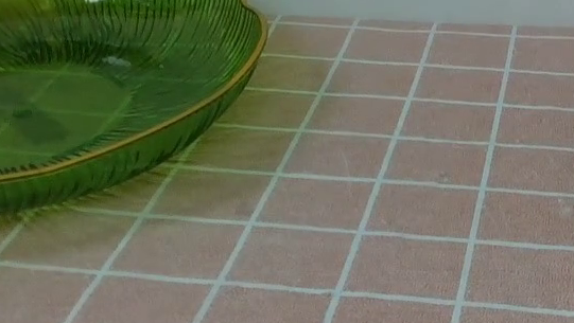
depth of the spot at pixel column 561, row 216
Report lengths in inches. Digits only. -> 15.4
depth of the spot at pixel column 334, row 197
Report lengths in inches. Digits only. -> 16.5
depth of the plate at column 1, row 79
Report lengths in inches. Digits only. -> 21.3
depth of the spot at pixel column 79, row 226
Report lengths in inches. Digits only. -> 16.6
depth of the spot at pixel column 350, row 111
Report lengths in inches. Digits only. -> 19.2
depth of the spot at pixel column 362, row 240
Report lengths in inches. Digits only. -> 15.3
